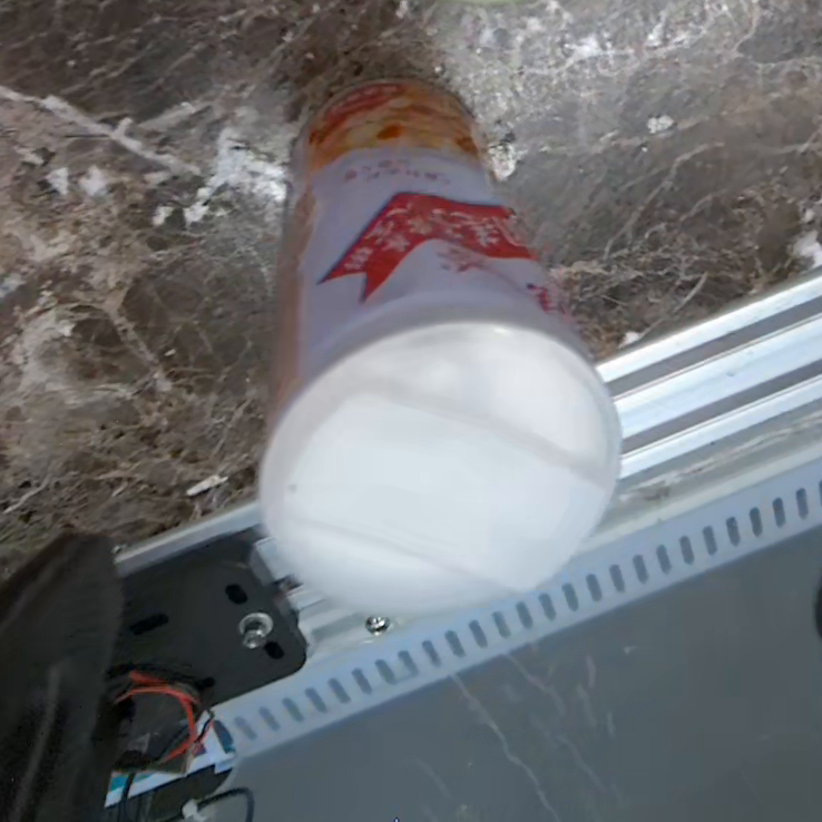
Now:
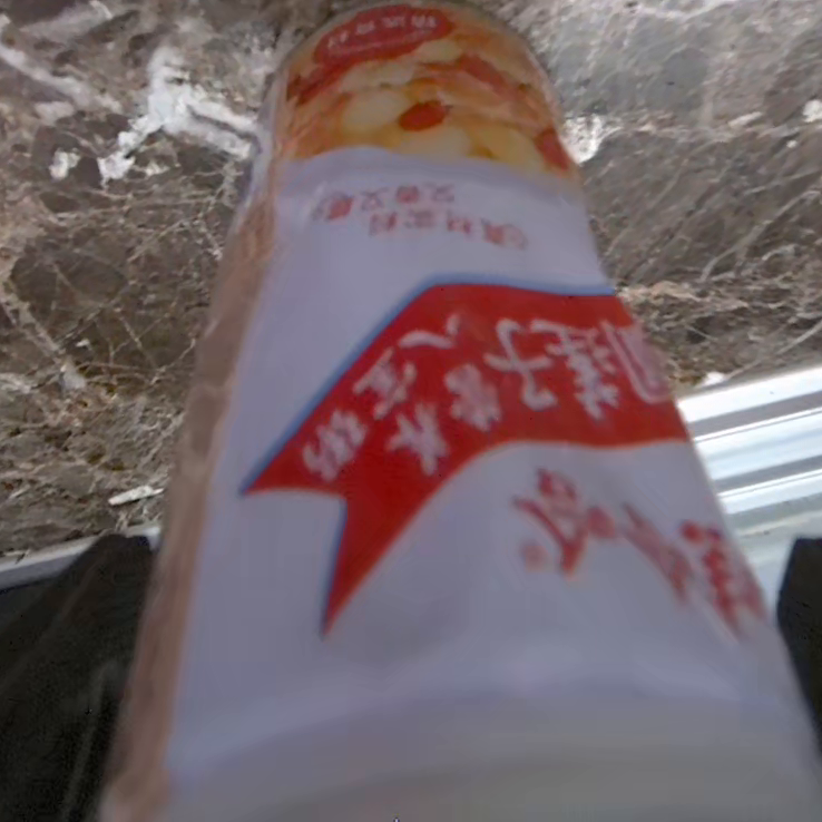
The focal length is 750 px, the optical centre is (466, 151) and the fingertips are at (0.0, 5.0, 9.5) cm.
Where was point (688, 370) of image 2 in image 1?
[611, 332]
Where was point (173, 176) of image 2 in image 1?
[234, 216]
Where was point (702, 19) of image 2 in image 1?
[566, 72]
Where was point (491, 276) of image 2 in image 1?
[430, 191]
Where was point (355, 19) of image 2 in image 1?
[347, 94]
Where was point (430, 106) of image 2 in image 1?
[394, 127]
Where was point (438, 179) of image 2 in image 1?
[400, 157]
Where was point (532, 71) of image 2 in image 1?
[460, 113]
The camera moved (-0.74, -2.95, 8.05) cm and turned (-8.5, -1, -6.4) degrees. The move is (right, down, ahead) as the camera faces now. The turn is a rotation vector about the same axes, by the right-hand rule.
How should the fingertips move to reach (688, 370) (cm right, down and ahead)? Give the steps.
Same point in image 1: (611, 332)
Lens distortion: small
Corrected for the turn = (611, 332) rotated by (8.5, 1, 6.4) degrees = (606, 233)
Parallax in y = 233 - 370 = -137 px
Pixels from centre = 233 - 151 = 82 px
Depth = (focal length × move down - pixels from centre × move ahead) / parallax = (750 × (-2.95) - 82 × 8.05) / (-137) = (-2212.5 - 660.1) / (-137) = -2872.6 / (-137) = 21.0 cm
Right of the camera ≈ 6.2 cm
Down from the camera ≈ 5.7 cm
Offset = (right, down, depth) - fingertips = (6.2, 5.7, 21.0) - (0.0, 5.0, 9.5) = (6.2, 0.7, 11.5) cm
Between the fingers? no
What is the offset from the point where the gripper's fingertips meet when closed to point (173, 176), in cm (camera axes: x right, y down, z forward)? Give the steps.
Same point in image 1: (234, 216)
Lens distortion: small
Corrected for the turn = (234, 216) rotated by (8.5, 1, 6.4) degrees = (249, 79)
Parallax in y = 79 - 176 = -97 px
Pixels from centre = 79 - 151 = -72 px
Depth = (focal length × move down - pixels from centre × move ahead) / parallax = (750 × (-2.95) - (-72) × 8.05) / (-97) = (-2212.5 - (-579.6)) / (-97) = -1632.9 / (-97) = 16.8 cm
Right of the camera = (x - centre x) × depth / focal length = (173 - 466) × 16.8 / 750 = -6.6 cm
Down from the camera = (y - centre y) × depth / focal length = (176 - 151) × 16.8 / 750 = 0.6 cm
Offset = (right, down, depth) - fingertips = (-6.6, 0.6, 16.8) - (0.0, 5.0, 9.5) = (-6.6, -4.4, 7.3) cm
Between the fingers? no
